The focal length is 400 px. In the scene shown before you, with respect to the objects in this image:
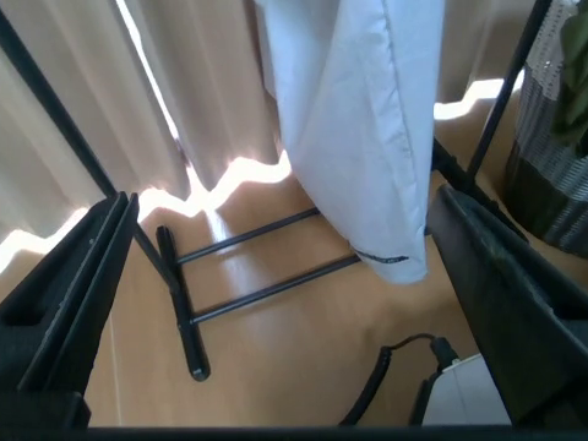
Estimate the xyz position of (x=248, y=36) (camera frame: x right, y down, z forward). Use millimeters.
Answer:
(-90, -349, 742)

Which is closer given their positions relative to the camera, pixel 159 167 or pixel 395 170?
pixel 395 170

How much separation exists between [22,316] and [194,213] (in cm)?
90.8

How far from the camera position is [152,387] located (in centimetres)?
75.5

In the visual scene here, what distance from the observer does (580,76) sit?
595mm

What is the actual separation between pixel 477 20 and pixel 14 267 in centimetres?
126.8

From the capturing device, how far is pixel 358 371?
2.488ft

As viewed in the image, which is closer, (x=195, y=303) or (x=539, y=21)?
(x=539, y=21)

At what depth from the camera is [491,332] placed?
0.128 m

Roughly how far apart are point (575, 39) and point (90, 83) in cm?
80.1

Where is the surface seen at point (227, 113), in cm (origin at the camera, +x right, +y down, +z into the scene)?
(-15.8, -24.8, 90.5)

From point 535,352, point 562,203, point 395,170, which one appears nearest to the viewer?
point 535,352

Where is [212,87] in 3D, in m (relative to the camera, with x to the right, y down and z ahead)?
(-0.179, -0.287, 0.839)

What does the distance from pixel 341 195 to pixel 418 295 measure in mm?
419

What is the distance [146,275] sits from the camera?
35.27 inches

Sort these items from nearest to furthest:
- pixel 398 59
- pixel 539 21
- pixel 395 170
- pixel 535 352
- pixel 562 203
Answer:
pixel 535 352 → pixel 398 59 → pixel 395 170 → pixel 539 21 → pixel 562 203

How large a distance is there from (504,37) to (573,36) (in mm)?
483

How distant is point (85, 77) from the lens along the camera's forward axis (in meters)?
0.724

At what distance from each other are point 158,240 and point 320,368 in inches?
18.92

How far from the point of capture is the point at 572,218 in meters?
0.806

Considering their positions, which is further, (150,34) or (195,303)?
(195,303)

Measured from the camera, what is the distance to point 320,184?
1.774 feet

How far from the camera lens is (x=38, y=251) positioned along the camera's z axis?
0.965 meters
